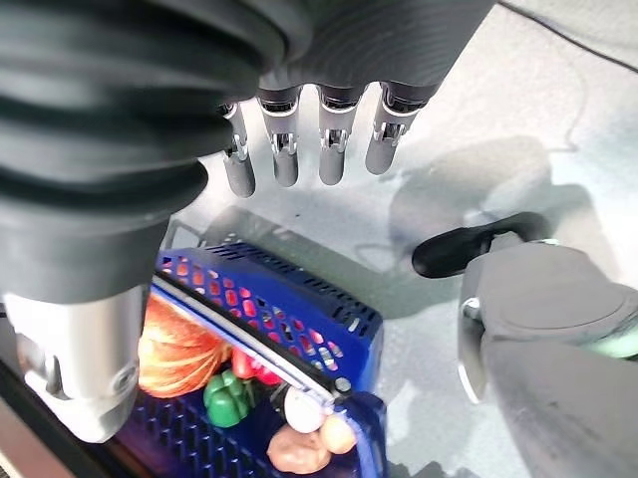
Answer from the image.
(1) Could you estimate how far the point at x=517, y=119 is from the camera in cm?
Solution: roughly 50.4 cm
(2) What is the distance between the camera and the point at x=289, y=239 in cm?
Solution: roughly 69.6 cm
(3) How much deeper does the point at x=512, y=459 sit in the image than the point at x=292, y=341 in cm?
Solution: roughly 26.5 cm
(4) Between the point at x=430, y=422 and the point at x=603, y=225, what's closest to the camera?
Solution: the point at x=603, y=225
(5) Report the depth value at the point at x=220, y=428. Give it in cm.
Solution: roughly 51.5 cm
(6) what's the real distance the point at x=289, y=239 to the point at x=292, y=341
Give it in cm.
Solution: roughly 37.3 cm
